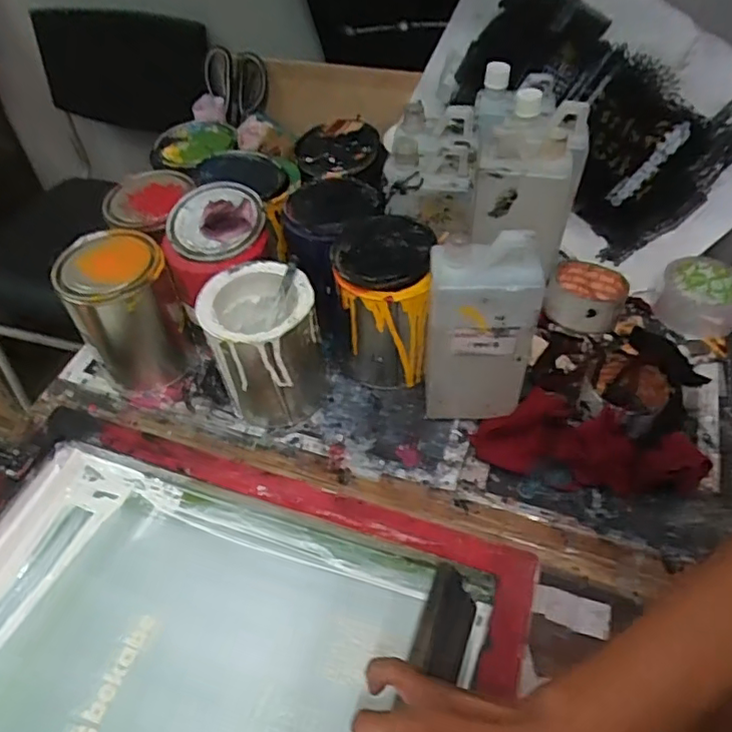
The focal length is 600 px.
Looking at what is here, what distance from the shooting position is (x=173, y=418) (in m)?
0.654

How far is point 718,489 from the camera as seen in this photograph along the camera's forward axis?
0.580m

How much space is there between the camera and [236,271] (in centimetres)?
59.6

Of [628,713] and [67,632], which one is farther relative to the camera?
[67,632]

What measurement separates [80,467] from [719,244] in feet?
2.558

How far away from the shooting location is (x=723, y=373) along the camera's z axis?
0.668 metres

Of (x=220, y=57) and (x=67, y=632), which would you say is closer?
(x=67, y=632)

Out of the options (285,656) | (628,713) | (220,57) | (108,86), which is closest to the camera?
(628,713)

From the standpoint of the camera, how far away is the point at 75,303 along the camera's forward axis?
0.581 metres

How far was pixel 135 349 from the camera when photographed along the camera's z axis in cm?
64.1

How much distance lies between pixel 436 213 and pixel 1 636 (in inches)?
21.56

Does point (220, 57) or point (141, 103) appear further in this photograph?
point (141, 103)

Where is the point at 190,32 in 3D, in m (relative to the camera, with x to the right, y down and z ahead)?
(-0.262, -0.496, 0.891)

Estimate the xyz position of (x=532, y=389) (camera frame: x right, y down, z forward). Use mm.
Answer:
(178, 25, 638)

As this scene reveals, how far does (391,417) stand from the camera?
643 mm

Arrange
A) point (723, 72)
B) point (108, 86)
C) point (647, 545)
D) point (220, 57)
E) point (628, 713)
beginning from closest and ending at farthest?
point (628, 713) < point (647, 545) < point (723, 72) < point (220, 57) < point (108, 86)

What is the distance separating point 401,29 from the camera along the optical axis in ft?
2.574

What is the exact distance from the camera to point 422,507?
22.66 inches

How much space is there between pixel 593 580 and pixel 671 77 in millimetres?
540

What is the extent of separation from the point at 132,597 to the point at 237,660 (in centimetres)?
11.1

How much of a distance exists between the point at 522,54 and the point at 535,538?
0.568 metres

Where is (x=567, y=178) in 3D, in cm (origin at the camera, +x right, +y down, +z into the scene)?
(20.5, -19.1, 61.0)

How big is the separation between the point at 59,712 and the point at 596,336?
613 mm
